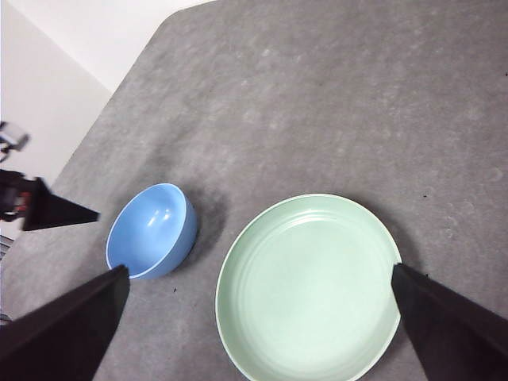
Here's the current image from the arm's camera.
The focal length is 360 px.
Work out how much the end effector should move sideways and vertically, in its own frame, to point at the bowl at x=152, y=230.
0.159m left / 0.175m down
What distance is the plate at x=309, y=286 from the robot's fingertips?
~0.259m
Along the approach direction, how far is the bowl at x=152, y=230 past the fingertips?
~0.365m
